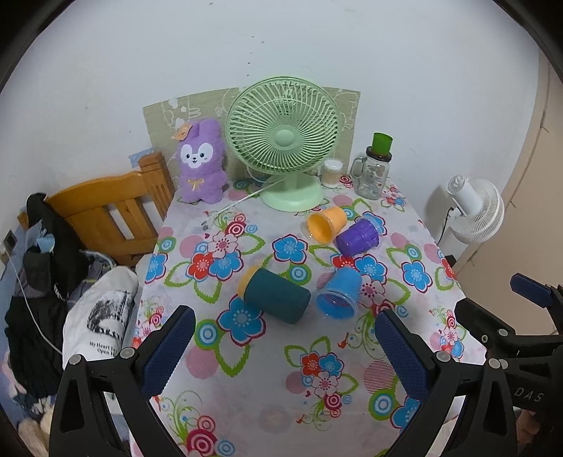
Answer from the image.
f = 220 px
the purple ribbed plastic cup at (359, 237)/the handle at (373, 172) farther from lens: the handle
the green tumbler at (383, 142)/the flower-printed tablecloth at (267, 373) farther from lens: the green tumbler
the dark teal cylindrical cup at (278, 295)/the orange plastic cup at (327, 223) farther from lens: the orange plastic cup
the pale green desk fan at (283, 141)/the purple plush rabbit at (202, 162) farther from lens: the purple plush rabbit
